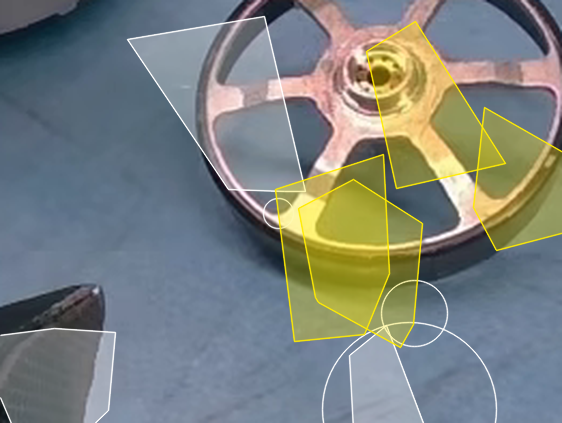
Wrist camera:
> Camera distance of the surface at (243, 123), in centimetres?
22.4 cm.
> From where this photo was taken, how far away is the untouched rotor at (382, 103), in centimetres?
18.5 cm.
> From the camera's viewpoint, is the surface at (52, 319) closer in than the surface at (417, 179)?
Yep.
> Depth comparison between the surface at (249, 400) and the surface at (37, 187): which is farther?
The surface at (37, 187).
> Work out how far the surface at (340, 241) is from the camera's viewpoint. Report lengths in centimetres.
19.5 cm.
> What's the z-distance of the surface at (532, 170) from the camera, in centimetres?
18.0 cm.
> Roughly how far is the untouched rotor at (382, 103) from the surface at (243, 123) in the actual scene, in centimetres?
5.1 cm.
